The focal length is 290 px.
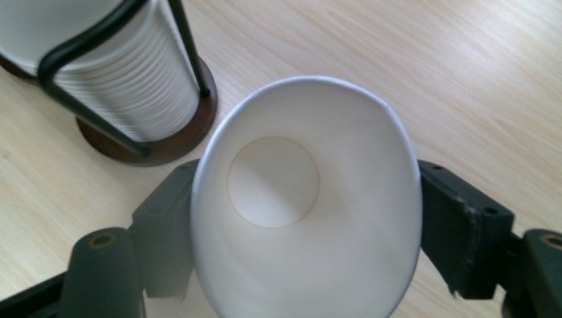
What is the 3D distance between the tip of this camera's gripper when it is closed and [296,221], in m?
0.042

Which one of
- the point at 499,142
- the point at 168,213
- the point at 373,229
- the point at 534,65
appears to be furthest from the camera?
the point at 534,65

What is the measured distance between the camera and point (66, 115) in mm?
227

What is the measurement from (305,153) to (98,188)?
16.8cm

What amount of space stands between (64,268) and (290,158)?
0.182m

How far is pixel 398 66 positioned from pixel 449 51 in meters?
0.055

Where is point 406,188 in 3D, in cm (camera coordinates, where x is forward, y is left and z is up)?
(8.8, -3.9, -0.9)

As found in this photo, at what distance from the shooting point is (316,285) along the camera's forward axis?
0.094 meters

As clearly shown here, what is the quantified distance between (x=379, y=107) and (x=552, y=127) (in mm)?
267

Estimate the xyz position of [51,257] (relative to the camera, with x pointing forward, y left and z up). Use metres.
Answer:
(0.199, 0.159, -0.069)

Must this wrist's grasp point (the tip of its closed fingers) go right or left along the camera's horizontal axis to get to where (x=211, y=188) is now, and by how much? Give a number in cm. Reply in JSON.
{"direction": "left", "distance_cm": 3.0}

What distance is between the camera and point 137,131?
192 mm

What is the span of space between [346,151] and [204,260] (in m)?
0.063

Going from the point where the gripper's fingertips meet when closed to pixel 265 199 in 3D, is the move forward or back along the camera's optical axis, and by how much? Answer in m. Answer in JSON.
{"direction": "forward", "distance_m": 0.030}

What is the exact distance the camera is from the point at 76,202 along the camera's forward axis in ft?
0.689

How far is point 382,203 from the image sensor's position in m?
0.096

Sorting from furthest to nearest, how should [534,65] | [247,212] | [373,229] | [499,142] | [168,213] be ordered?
[534,65]
[499,142]
[247,212]
[373,229]
[168,213]

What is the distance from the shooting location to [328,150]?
0.121 m

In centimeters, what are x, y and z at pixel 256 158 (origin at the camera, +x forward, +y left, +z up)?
(13.6, 1.1, 0.0)

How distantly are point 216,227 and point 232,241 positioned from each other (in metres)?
0.014

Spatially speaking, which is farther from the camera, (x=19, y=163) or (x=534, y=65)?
(x=534, y=65)

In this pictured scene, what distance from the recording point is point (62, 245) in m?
0.201

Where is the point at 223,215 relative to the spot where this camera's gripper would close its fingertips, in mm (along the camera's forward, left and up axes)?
(1, 31, -16)

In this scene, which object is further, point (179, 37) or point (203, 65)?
point (203, 65)

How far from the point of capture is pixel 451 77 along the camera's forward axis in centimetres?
25.8

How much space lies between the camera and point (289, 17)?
26.3 centimetres

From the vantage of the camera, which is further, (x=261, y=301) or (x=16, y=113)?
(x=16, y=113)
